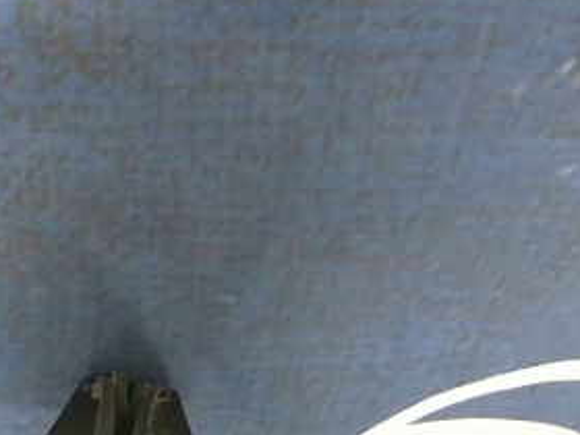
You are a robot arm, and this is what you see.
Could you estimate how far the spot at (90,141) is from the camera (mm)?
It's 115mm away.
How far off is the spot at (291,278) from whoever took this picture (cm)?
Somewhere near 13.7cm.
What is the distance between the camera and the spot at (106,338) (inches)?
5.3in, roughly.
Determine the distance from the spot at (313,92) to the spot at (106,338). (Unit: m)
About 0.053m.
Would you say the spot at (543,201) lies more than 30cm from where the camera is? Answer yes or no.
no
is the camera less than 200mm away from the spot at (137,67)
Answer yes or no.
yes
